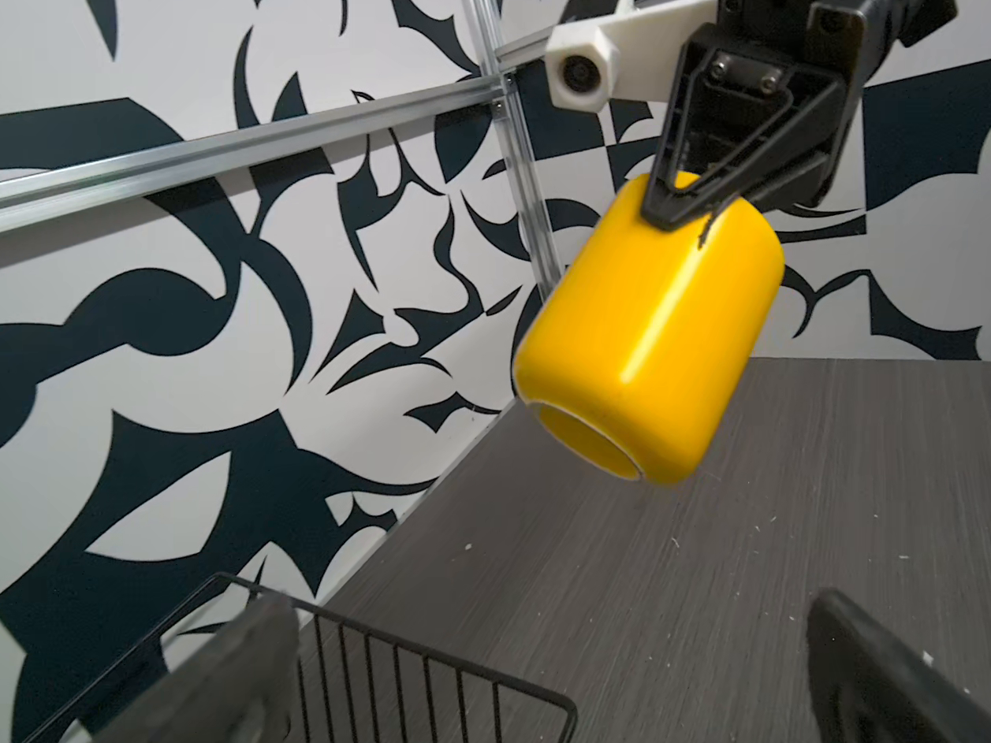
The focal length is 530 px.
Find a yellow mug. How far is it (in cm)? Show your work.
Pixel: (634, 349)
Edge pixels: (585, 458), (693, 222)
Size in pixels = sqrt((693 - 585)**2 + (458 - 222)**2) = 260 px
Actual size ~ 9.8 cm
Distance = focal length * actual size / size in pixels = 530 * 9.8 / 260 = 20.0 cm
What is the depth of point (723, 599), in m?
0.429
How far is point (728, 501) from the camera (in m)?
0.523
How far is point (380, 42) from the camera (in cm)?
66.9
